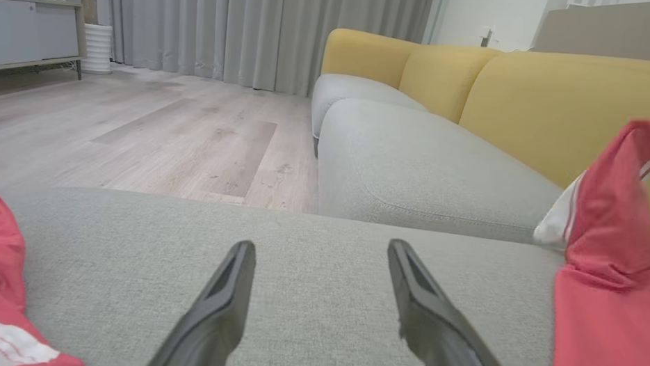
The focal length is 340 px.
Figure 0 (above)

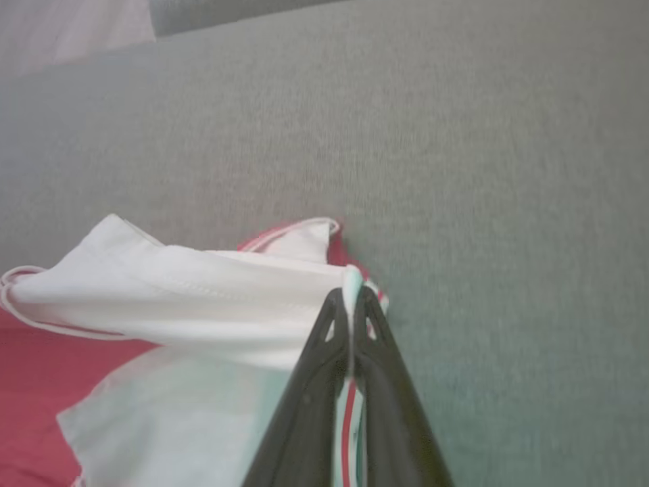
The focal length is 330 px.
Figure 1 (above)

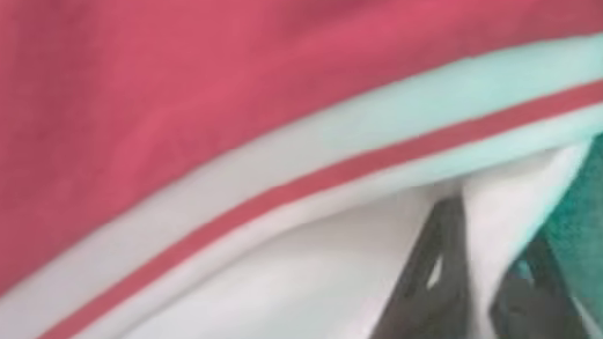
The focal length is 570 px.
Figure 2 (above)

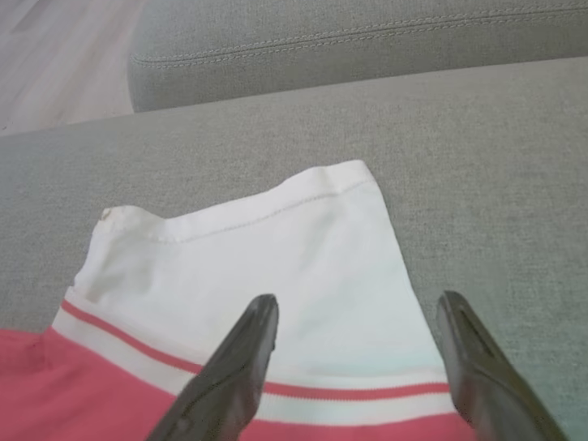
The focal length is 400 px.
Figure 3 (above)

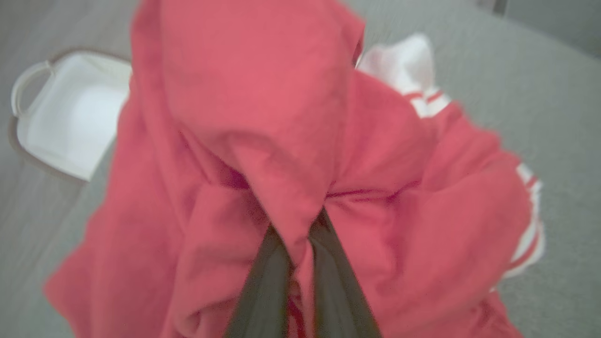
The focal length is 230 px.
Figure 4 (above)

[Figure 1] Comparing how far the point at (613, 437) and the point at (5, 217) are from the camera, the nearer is the point at (613, 437).
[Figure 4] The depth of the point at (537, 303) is 14.3 centimetres.
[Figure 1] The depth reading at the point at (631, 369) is 13.8 centimetres.
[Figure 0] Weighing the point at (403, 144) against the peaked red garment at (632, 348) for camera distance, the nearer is the peaked red garment at (632, 348).
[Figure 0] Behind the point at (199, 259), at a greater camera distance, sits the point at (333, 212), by 49.5 centimetres.
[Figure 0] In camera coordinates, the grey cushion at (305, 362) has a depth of 19.0 centimetres.
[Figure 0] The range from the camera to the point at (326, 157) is 109.1 centimetres.
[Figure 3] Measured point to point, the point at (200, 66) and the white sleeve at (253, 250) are 29.0 centimetres apart.
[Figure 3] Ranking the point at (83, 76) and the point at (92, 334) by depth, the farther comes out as the point at (83, 76).
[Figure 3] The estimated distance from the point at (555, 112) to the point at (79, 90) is 120.9 centimetres.
